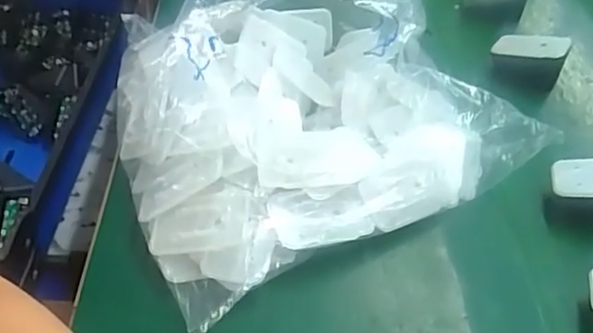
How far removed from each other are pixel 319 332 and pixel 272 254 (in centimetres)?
5.7

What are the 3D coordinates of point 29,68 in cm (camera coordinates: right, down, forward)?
(-36.0, -13.2, 81.5)

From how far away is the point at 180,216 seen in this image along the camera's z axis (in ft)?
1.305

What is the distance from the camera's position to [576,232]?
1.448 feet

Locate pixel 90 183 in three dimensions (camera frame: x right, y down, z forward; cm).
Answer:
(-26.5, 2.3, 77.4)

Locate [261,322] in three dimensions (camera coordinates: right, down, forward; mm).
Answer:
(-22, 97, 368)

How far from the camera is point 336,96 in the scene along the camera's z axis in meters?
0.507

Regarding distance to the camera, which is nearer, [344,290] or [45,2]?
[344,290]

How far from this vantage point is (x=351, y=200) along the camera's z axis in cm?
40.6

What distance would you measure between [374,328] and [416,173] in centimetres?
11.5

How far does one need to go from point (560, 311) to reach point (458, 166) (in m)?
0.126

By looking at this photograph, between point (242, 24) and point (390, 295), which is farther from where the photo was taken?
point (242, 24)

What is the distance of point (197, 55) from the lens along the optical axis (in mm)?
445

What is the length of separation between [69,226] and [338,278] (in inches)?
17.28

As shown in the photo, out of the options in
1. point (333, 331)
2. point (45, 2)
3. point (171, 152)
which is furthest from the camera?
point (45, 2)

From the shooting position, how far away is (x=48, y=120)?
72.2 centimetres

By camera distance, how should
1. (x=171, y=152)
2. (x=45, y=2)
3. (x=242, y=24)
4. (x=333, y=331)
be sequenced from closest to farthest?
(x=333, y=331)
(x=171, y=152)
(x=242, y=24)
(x=45, y=2)

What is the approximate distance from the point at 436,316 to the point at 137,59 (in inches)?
12.59

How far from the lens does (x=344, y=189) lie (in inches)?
15.98

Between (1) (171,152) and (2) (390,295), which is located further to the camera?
(1) (171,152)

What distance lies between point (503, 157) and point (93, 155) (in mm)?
556

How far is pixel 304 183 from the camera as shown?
0.397 meters

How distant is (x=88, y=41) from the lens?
846 millimetres
